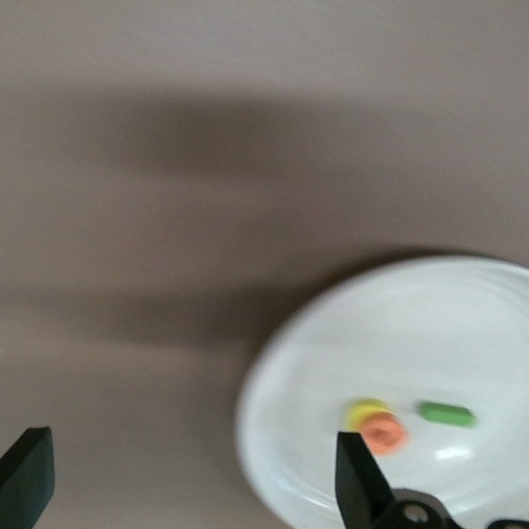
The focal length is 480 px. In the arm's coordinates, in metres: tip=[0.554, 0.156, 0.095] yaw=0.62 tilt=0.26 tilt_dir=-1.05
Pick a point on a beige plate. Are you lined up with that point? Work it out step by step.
Beige plate: at (501, 338)
Spot straight below the gripper: (212, 310)
Gap right in the image ~ 0.154 m
Gap up in the image ~ -0.014 m
Image right, in the arm's axes = (cos(yaw), sin(yaw)) = (cos(0.62), sin(0.62)) = (0.814, 0.581)
Image up, in the arm's axes = (-sin(yaw), cos(yaw)) = (-0.581, 0.814)
Move = gap right * image right + gap up * image up = 0.154 * (0.814, 0.581) + (-0.014) * (-0.581, 0.814) = (0.133, 0.078) m
New position = tip + move = (0.554, 0.156) + (0.133, 0.078) = (0.687, 0.234) m
Length of the move = sqrt(0.133**2 + 0.078**2) = 0.154 m
Lined up (within 0.02 m)? 0.154 >= 0.02, so no
